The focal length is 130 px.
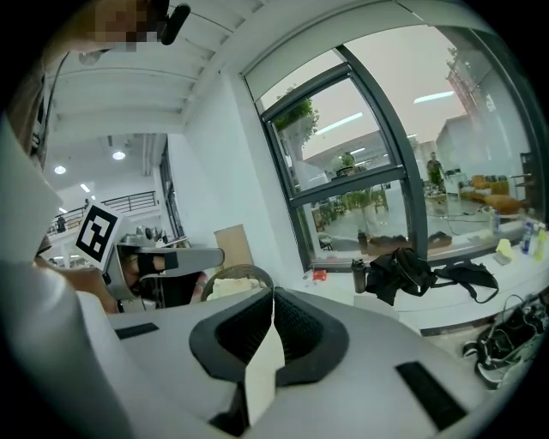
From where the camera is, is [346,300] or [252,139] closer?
[346,300]

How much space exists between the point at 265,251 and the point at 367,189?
908mm

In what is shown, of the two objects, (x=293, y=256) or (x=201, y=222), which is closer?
(x=293, y=256)

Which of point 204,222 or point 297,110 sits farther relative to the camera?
point 204,222

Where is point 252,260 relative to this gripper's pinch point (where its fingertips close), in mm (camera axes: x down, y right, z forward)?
(287, -195, 1055)

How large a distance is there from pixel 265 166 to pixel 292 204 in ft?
1.266

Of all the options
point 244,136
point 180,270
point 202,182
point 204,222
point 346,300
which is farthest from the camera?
point 204,222

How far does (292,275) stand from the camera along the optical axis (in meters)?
1.005

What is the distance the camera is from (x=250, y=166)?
889mm

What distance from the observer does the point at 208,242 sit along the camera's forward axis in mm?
1720

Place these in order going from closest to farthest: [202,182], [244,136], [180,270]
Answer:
1. [180,270]
2. [244,136]
3. [202,182]

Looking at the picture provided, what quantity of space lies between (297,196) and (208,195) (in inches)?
41.13

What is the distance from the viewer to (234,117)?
0.862 meters

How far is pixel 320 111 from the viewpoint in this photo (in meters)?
0.763

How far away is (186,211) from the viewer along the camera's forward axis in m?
2.100

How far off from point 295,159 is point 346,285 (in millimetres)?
1062

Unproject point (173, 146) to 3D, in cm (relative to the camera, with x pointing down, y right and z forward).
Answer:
(-156.1, -202.8, 197.9)

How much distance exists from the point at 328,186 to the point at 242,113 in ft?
2.977

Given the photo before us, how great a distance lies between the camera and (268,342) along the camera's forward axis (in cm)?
52.9

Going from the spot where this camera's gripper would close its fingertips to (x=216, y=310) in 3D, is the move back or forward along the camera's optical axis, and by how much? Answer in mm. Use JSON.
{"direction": "back", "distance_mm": 42}

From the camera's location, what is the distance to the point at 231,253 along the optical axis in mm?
1380

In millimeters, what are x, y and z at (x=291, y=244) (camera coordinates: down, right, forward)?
(175, 138, 1047)

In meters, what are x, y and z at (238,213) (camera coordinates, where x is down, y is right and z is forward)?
(-0.086, -0.324, 1.124)

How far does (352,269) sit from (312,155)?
863mm

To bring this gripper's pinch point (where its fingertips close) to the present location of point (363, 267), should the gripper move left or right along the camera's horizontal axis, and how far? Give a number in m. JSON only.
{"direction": "right", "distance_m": 0.527}

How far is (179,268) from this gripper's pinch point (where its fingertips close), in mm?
97

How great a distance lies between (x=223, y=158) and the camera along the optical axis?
1.066m
